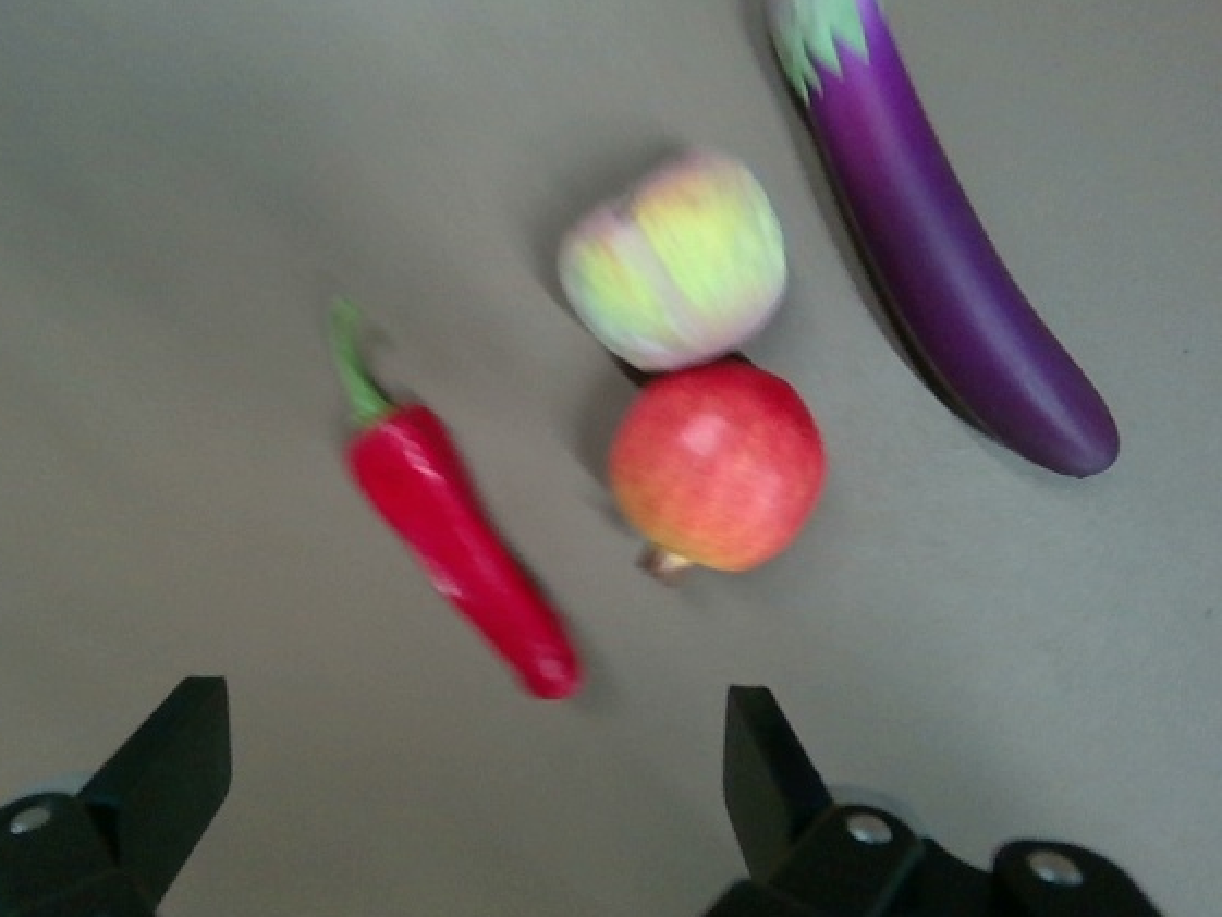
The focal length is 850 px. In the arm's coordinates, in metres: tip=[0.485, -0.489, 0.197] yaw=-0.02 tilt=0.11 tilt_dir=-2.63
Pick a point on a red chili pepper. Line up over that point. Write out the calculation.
Red chili pepper: pixel (401, 454)
Where the gripper would land: (554, 488)
Gap right in the image ≈ -0.058 m
Gap up in the image ≈ 0.022 m
Image right, in the arm's axes = (cos(yaw), sin(yaw)) = (cos(-0.02), sin(-0.02)) = (1.000, -0.020)
Image up, in the arm's axes = (-sin(yaw), cos(yaw)) = (0.020, 1.000)
Move = gap right * image right + gap up * image up = -0.058 * (1.000, -0.020) + 0.022 * (0.020, 1.000) = (-0.058, 0.023) m
Target = tip + move = (0.485, -0.489) + (-0.058, 0.023) = (0.427, -0.466) m
Distance to move = sqrt((-0.058)^2 + 0.023^2) = 0.062 m
Lined up to begin with (within 0.02 m)? 0.062 >= 0.02, so no
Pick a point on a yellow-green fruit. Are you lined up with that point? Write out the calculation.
Yellow-green fruit: pixel (671, 269)
Where the gripper would land: (554, 488)
Gap right in the image ≈ 0.045 m
Gap up in the image ≈ 0.092 m
Image right, in the arm's axes = (cos(yaw), sin(yaw)) = (cos(-0.02), sin(-0.02)) = (1.000, -0.020)
Image up, in the arm's axes = (-sin(yaw), cos(yaw)) = (0.020, 1.000)
Move = gap right * image right + gap up * image up = 0.045 * (1.000, -0.020) + 0.092 * (0.020, 1.000) = (0.047, 0.091) m
Target = tip + move = (0.485, -0.489) + (0.047, 0.091) = (0.532, -0.398) m
Distance to move = sqrt(0.047^2 + 0.091^2) = 0.102 m
Lined up (within 0.02 m)? 0.102 >= 0.02, so no
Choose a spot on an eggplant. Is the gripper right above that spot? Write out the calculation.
Eggplant: pixel (996, 362)
Where the gripper would land: (554, 488)
Gap right in the image ≈ 0.167 m
Gap up in the image ≈ 0.056 m
Image right, in the arm's axes = (cos(yaw), sin(yaw)) = (cos(-0.02), sin(-0.02)) = (1.000, -0.020)
Image up, in the arm's axes = (-sin(yaw), cos(yaw)) = (0.020, 1.000)
Move = gap right * image right + gap up * image up = 0.167 * (1.000, -0.020) + 0.056 * (0.020, 1.000) = (0.168, 0.053) m
Target = tip + move = (0.485, -0.489) + (0.168, 0.053) = (0.653, -0.436) m
Distance to move = sqrt(0.168^2 + 0.053^2) = 0.176 m
Lined up (within 0.02 m)? 0.176 >= 0.02, so no
